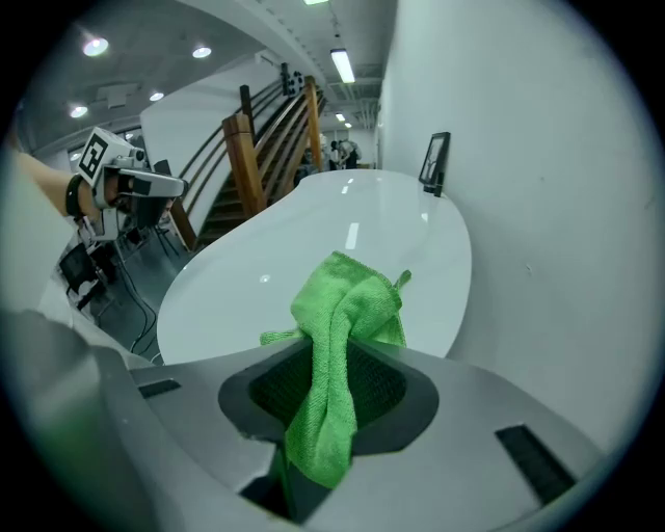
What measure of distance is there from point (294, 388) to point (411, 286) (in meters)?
0.143

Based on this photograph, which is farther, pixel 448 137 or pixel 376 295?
pixel 448 137

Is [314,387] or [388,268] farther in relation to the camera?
[388,268]

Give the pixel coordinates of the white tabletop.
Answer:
[323,250]

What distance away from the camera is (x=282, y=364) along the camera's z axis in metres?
0.070

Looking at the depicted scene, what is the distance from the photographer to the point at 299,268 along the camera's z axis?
200mm

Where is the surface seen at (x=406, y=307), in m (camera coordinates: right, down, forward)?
(0.069, 0.042, 0.139)

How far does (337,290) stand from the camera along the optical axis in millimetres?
124

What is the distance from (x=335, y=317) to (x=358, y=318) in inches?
0.70

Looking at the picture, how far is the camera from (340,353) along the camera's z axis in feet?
0.326

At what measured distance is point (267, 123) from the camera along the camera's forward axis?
2603 millimetres

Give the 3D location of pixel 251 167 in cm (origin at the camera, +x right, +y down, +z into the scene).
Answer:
(-66.3, -76.9, 106.5)

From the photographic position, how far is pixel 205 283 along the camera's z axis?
0.195 m

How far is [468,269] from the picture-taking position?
16.3cm

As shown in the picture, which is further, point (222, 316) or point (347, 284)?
point (222, 316)

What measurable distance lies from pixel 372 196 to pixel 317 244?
270 millimetres

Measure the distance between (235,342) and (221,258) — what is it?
179 millimetres

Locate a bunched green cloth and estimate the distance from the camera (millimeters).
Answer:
(338, 354), 99 millimeters

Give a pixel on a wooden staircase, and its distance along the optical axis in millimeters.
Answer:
(265, 157), 1388 millimeters

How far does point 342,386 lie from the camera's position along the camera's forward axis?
95mm
